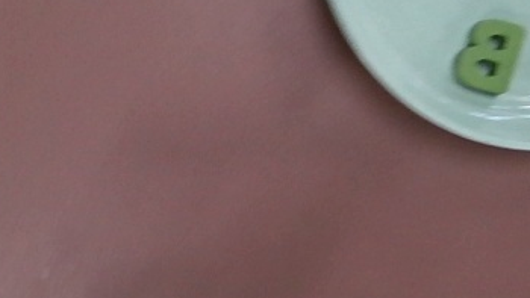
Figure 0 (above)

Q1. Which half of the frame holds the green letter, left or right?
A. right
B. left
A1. A.

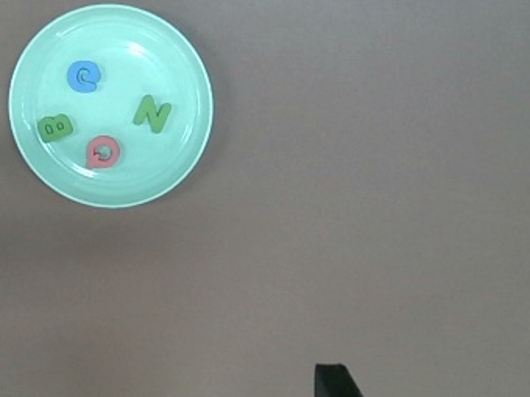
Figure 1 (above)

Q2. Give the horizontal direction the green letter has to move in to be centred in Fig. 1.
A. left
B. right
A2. B.

